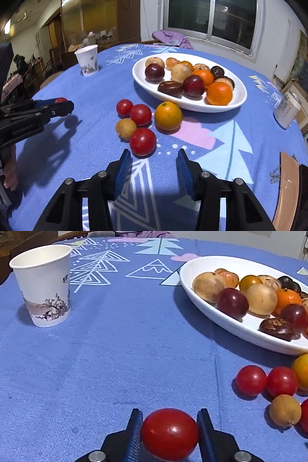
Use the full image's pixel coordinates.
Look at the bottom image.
width of the red tomato near (170, 433) - 28 mm
proximity winner the paper cup near (44, 289) vs the red tomato near (170, 433) - the red tomato
